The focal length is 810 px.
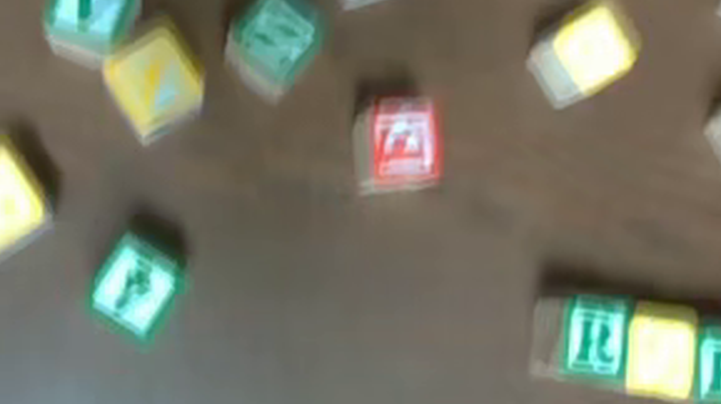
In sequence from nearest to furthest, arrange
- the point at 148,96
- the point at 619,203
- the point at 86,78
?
the point at 148,96
the point at 86,78
the point at 619,203

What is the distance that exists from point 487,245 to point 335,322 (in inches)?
3.04

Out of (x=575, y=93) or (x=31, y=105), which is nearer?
(x=31, y=105)

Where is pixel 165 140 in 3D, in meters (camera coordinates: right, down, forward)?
(-0.083, -0.026, 0.344)

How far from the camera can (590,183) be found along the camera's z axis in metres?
0.387

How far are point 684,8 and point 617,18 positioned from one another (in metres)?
0.039

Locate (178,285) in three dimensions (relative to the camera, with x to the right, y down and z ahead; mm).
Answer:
(-69, 31, 313)

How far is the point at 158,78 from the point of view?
31.6 centimetres

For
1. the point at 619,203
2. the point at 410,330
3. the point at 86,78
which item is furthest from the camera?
the point at 619,203

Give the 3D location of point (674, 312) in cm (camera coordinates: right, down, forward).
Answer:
(14.7, 5.1, 39.0)

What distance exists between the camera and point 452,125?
0.374 metres

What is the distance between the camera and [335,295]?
0.355 meters

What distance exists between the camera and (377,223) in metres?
0.362

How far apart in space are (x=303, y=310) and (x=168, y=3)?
146mm

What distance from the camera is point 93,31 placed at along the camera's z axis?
310 mm

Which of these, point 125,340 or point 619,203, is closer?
point 125,340

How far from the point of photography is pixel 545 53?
1.206ft

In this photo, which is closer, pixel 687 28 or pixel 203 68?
pixel 203 68

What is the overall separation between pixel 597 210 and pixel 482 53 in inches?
3.59

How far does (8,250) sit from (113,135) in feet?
0.202

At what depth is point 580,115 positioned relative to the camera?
1.275ft

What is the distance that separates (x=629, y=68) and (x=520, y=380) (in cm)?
15.9

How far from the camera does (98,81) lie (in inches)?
13.37
